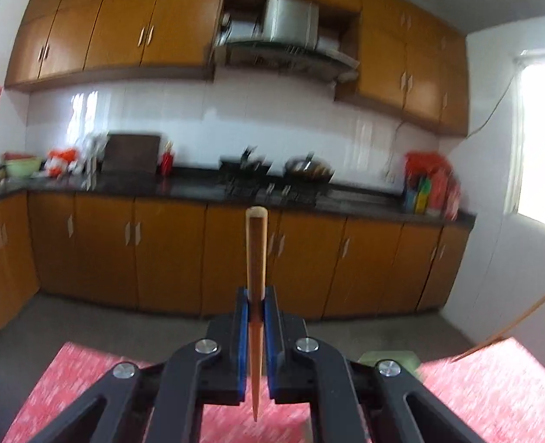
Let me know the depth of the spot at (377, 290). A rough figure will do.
The spot at (377, 290) has a depth from the camera of 5ft.
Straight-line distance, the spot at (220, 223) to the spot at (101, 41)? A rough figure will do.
The real-world distance between the spot at (220, 223) and the spot at (101, 41) is approximately 5ft.
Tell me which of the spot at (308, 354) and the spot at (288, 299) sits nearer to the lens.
Looking at the spot at (308, 354) and the spot at (288, 299), the camera sits closer to the spot at (308, 354).
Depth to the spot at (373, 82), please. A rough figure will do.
The depth of the spot at (373, 82) is 5ft.
